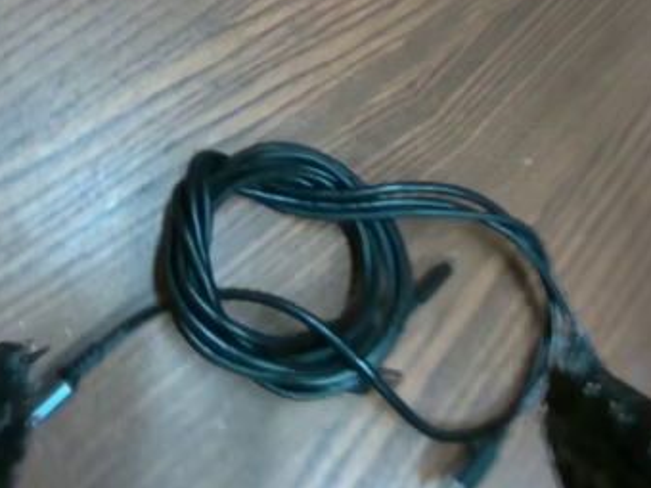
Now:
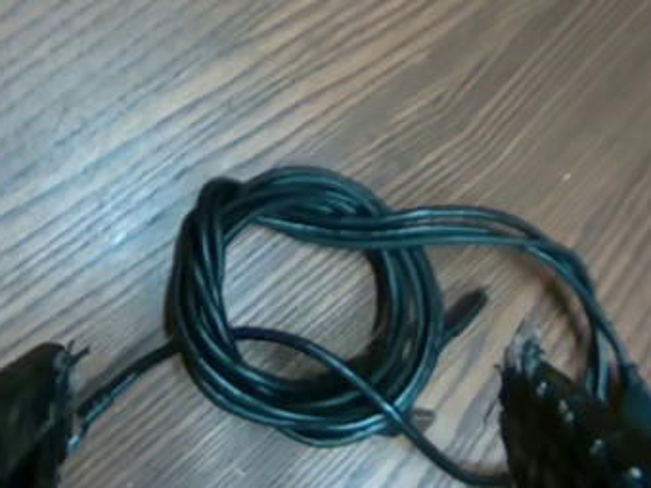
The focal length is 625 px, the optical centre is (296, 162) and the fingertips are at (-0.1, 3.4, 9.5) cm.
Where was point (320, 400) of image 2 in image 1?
[300, 354]
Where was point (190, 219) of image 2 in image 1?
[180, 188]
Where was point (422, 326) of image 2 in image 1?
[393, 293]
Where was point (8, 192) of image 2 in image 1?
[6, 158]
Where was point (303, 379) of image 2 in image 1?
[284, 336]
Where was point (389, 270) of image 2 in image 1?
[363, 240]
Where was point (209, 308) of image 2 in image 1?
[198, 270]
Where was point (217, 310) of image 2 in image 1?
[205, 272]
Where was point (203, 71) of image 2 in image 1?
[193, 51]
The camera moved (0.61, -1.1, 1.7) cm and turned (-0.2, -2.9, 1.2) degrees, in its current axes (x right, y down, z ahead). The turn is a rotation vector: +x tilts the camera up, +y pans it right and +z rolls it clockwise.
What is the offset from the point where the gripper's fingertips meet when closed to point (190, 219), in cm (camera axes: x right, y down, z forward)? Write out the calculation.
In image 1: (180, 188)
Lens distortion: small
With the camera's turn undone = (180, 188) rotated by (0.2, 2.9, -1.2) degrees = (213, 188)
Disparity in y = 188 - 219 = -31 px
Pixels from centre = 188 - 162 = 26 px
Depth = (focal length * move down - pixels from centre * move ahead) / disparity = (625 * (-1.1) - 26 * 1.7) / (-31) = (-687.5 - 44.2) / (-31) = -731.7 / (-31) = 23.6 cm
Right of the camera = (x - centre x) * depth / focal length = (190 - 296) * 23.6 / 625 = -4.0 cm
Down from the camera = (y - centre y) * depth / focal length = (219 - 162) * 23.6 / 625 = 2.2 cm
Offset = (right, down, depth) - fingertips = (-4.0, 2.2, 23.6) - (-0.1, 3.4, 9.5) = (-3.9, -1.2, 14.1) cm
Between the fingers? no
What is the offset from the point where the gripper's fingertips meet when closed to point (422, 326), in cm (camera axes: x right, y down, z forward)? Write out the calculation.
In image 1: (393, 293)
Lens distortion: small
With the camera's turn undone = (393, 293) rotated by (0.2, 2.9, -1.2) degrees = (428, 290)
Disparity in y = 290 - 326 = -36 px
Pixels from centre = 290 - 162 = 128 px
Depth = (focal length * move down - pixels from centre * move ahead) / disparity = (625 * (-1.1) - 128 * 1.7) / (-36) = (-687.5 - 217.6) / (-36) = -905.1 / (-36) = 25.1 cm
Right of the camera = (x - centre x) * depth / focal length = (422 - 296) * 25.1 / 625 = 5.1 cm
Down from the camera = (y - centre y) * depth / focal length = (326 - 162) * 25.1 / 625 = 6.6 cm
Offset = (right, down, depth) - fingertips = (5.1, 6.6, 25.1) - (-0.1, 3.4, 9.5) = (5.2, 3.2, 15.6) cm
Between the fingers? no
